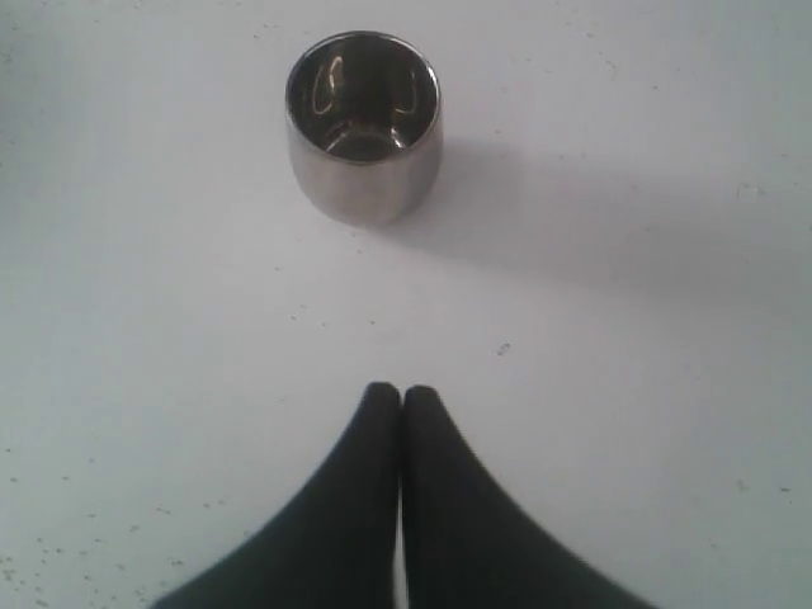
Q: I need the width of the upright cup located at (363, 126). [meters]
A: In reality, the upright cup located at (363, 126) is 0.069 meters wide.
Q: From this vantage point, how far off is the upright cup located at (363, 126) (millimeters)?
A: Along the camera's viewing axis, the upright cup located at (363, 126) is 345 millimeters out.
